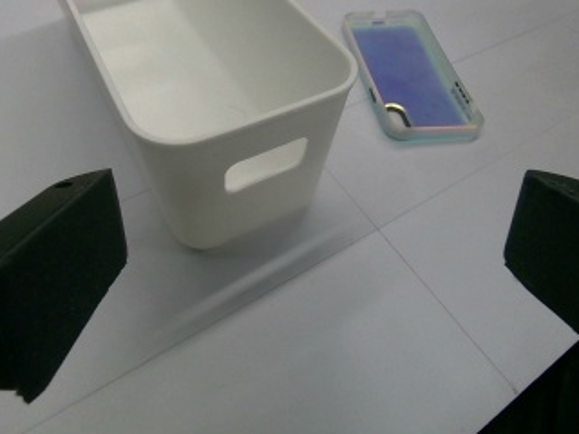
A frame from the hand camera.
[request] At which pixel can you see the bin, and how far away, in cm?
[reply] 218,109, 27 centimeters
[request] Work out how far the case is from the camera's viewpoint. Report lengths in cm. Round it.
[reply] From the lens, the case is about 31 centimeters away.
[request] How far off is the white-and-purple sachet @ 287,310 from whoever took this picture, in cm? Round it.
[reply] The camera can't see the white-and-purple sachet from here.
